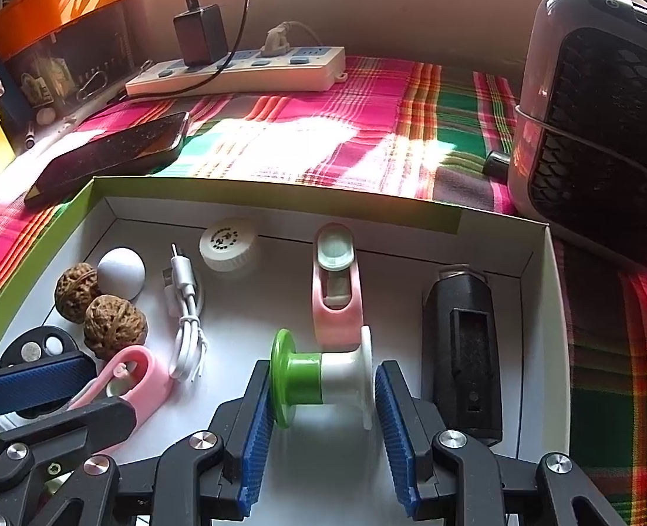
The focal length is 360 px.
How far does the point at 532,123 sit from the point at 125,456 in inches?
8.90

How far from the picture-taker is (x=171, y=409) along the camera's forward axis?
0.13 m

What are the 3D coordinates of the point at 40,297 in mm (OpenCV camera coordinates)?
(-155, 17, 153)

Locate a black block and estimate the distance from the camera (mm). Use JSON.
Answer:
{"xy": [464, 357], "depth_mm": 109}

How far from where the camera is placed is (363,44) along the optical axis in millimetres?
405

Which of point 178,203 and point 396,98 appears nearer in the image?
point 178,203

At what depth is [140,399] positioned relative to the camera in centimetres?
11.5

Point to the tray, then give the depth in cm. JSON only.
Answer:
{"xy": [541, 263], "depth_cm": 12.6}

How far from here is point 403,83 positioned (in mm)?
315

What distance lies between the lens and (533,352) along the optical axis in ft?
0.38

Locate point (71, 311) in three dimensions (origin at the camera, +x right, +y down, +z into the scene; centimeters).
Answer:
(-12.1, 2.2, 14.1)

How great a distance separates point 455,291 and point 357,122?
0.18 metres

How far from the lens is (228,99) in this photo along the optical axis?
0.32 meters

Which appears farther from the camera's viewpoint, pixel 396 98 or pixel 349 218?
pixel 396 98

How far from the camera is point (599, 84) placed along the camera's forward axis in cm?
10.2

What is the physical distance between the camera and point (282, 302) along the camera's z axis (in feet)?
0.51

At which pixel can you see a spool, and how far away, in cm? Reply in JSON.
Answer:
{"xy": [323, 377], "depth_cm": 10.3}

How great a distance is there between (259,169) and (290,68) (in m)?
0.14

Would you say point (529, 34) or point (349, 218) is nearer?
point (349, 218)

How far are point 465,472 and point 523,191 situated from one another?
144 millimetres
